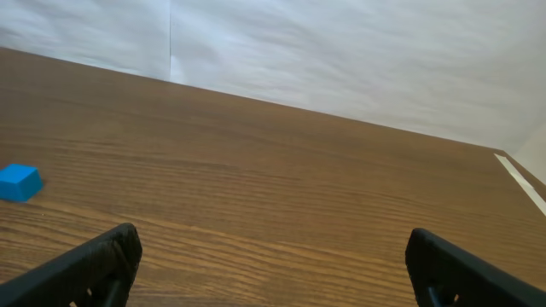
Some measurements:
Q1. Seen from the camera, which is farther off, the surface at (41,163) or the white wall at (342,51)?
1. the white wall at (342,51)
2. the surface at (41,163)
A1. 1

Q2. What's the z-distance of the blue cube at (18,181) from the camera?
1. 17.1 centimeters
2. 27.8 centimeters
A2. 2

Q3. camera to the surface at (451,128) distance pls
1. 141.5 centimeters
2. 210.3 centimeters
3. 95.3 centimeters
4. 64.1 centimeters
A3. 4

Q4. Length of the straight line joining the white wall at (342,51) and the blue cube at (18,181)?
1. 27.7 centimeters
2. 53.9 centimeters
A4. 2

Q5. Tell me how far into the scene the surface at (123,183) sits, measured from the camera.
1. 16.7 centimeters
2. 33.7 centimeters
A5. 2

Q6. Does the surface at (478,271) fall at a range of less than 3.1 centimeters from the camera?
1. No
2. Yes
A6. 1

